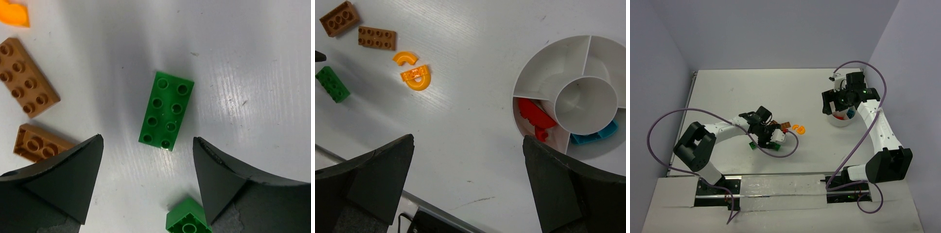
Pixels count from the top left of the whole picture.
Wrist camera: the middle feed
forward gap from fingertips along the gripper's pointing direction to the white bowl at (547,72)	147 millimetres
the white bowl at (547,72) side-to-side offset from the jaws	112 millimetres to the right
